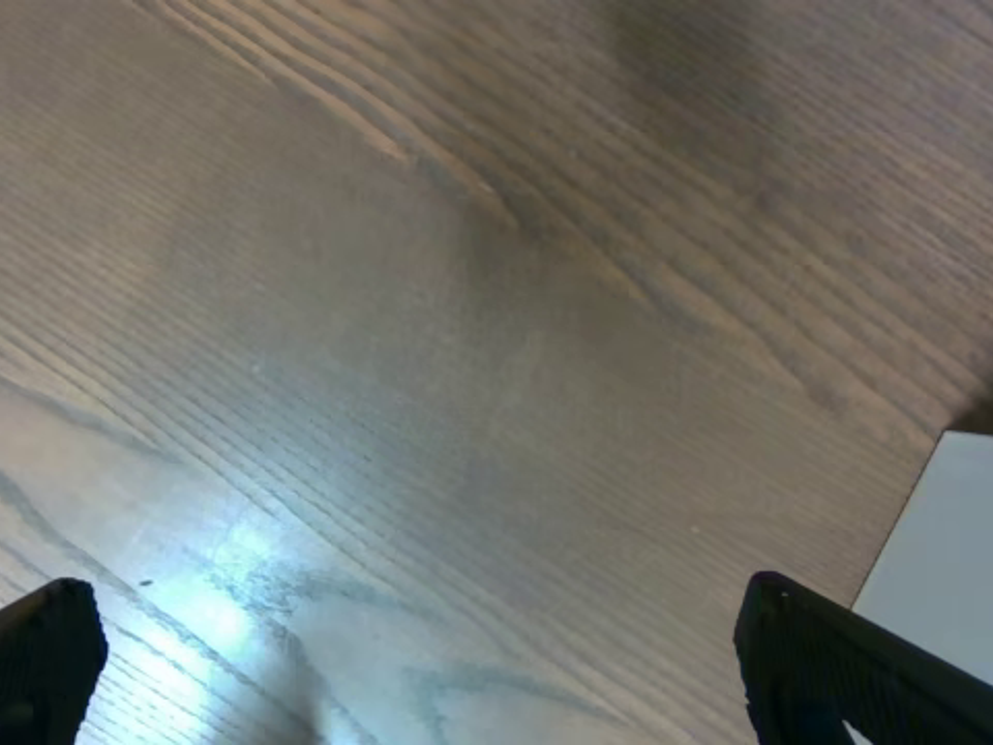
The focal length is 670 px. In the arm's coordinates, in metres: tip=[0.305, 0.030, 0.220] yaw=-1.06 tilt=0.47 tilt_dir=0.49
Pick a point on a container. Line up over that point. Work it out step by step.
Container: at (977, 549)
Spot straight below the gripper: (393, 449)
Error right in the picture ≈ 0.241 m
Error up in the picture ≈ -0.035 m
Picture right, in the arm's axes = (cos(yaw), sin(yaw)) = (cos(-1.06), sin(-1.06)) = (0.489, -0.872)
Picture up, in the arm's axes = (-sin(yaw), cos(yaw)) = (0.872, 0.489)
Move = error right × picture right + error up × picture up = 0.241 × (0.489, -0.872) + (-0.035) × (0.872, 0.489) = (0.087, -0.227) m
Goal = tip + move = (0.305, 0.030) + (0.087, -0.227) = (0.392, -0.197) m
Distance to move = √(0.087² + (-0.227)²) = 0.243 m
Lined up before moving (within 0.02 m)? 0.243 ≥ 0.02, so no
